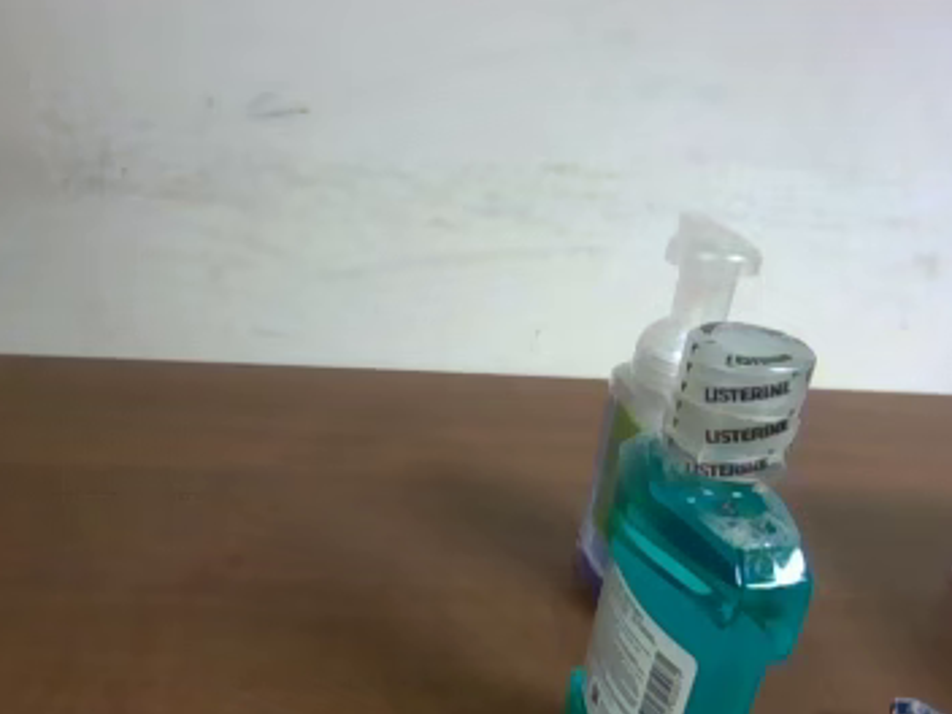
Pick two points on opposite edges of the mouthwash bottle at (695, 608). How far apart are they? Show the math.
Actual size ≈ 5.3 cm
Edge pixels: (603, 588), (799, 631)
Apparent size = sqrt((799 - 603)^2 + (631 - 588)^2) = 201 px
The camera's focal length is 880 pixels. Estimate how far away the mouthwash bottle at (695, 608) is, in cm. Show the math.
Distance = focal length * actual size / apparent size = 880 * 5.3 / 201 = 23.2 cm
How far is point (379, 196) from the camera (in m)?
0.570
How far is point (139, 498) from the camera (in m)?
0.462
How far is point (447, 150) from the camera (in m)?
0.557
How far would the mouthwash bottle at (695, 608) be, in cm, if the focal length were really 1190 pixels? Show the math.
Distance = focal length * actual size / apparent size = 1190 * 5.3 / 201 = 31.4 cm
